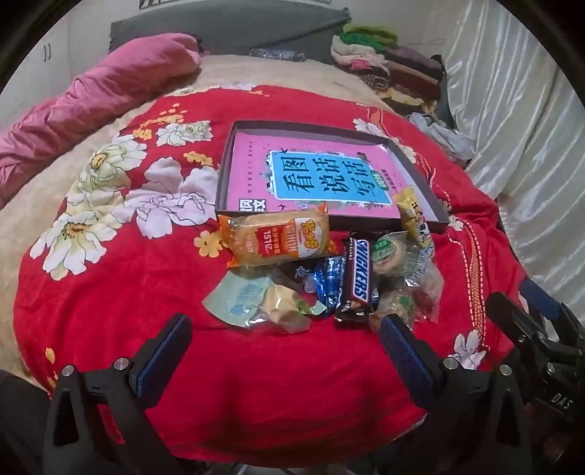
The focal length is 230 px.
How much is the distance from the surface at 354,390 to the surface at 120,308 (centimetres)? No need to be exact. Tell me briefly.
Best guess: 22 cm.

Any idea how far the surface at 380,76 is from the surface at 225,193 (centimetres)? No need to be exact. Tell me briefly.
It comes to 171 cm.

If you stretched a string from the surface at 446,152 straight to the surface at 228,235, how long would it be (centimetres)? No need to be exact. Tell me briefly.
Around 153 cm, point to point.

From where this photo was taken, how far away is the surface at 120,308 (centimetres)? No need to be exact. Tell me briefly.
Maybe 16 cm.

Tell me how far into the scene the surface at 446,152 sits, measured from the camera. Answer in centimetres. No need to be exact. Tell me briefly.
Somewhere near 109 cm.

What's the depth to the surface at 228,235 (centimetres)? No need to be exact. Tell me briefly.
About 19 cm.

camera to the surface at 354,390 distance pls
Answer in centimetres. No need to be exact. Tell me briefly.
I'd say 16 cm.

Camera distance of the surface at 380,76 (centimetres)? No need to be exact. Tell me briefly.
Somewhere near 119 cm.

